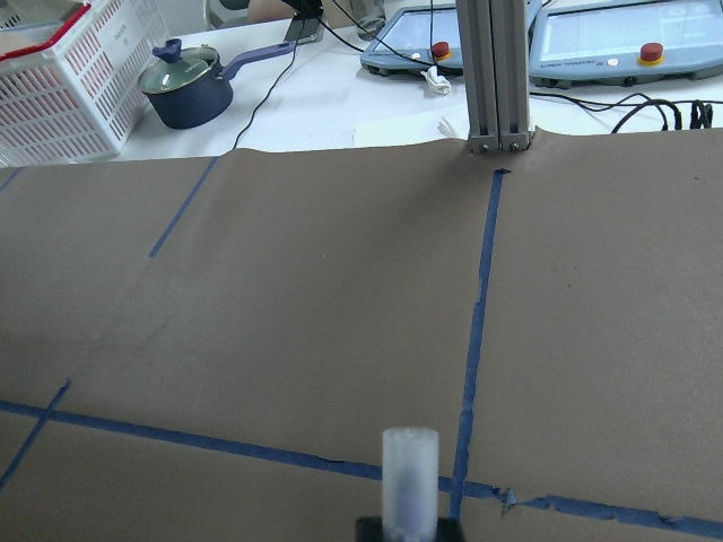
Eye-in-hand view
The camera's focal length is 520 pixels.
**I want to know how far the spot at (x=313, y=28) is from the spot at (x=369, y=295). (Unit: cm) Leave out the unit.**
90.4

**Looking at this photo, what's the depth of the spot at (x=702, y=234) (cm)? Leave out the unit.**
45.6

**Taking depth into account, what's the distance between the spot at (x=173, y=426) and the spot at (x=254, y=522) (cm)? Leave out the unit.**
12.5

